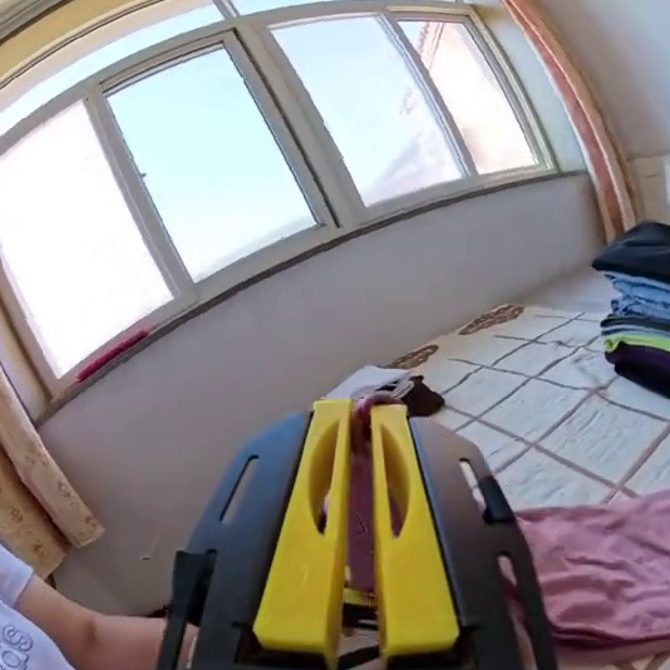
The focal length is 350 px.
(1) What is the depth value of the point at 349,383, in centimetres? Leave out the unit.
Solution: 94.9
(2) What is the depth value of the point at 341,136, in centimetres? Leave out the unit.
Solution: 159.4
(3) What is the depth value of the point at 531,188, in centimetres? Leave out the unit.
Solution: 154.4
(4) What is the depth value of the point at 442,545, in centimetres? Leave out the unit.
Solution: 6.3
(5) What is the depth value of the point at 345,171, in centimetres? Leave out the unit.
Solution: 155.3
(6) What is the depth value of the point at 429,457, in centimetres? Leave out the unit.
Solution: 8.9
